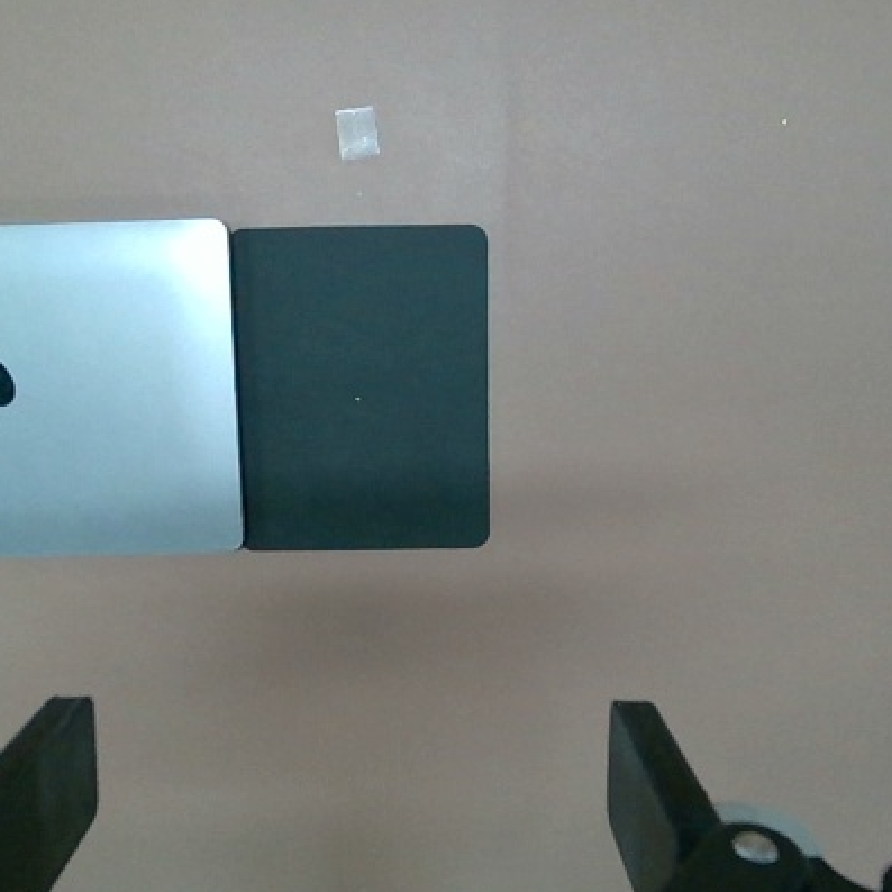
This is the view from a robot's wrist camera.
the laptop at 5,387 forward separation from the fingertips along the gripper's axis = 14.4 inches
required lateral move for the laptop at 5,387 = Left
